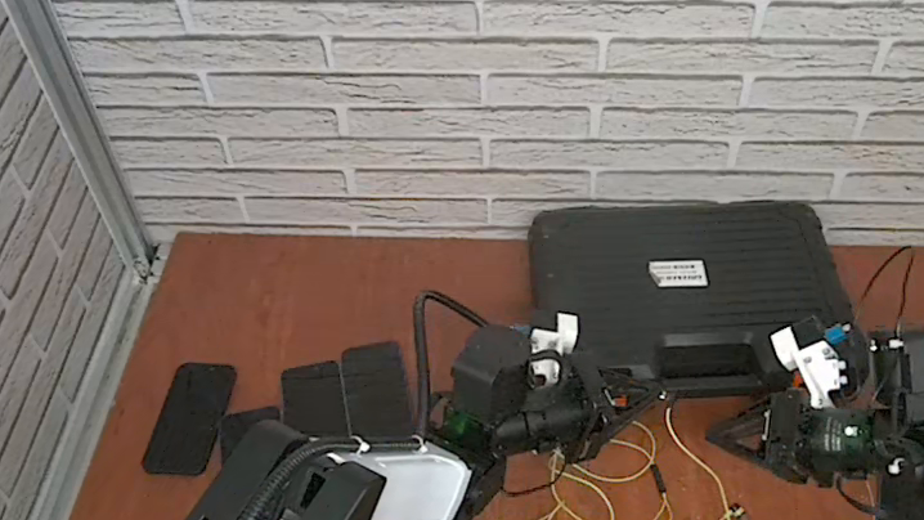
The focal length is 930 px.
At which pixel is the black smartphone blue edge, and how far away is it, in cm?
(919, 496), 71.0 cm
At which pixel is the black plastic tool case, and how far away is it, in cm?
(667, 292), 110.5 cm
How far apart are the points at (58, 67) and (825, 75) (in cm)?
85.4
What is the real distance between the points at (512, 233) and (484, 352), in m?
0.477
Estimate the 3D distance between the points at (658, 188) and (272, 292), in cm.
51.3
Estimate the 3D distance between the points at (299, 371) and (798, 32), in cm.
68.9
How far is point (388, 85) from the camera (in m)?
1.081
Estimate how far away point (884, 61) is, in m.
1.063
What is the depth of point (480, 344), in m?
0.793
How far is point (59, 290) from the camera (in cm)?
108.0
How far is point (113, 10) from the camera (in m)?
1.006
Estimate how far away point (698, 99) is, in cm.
109.8
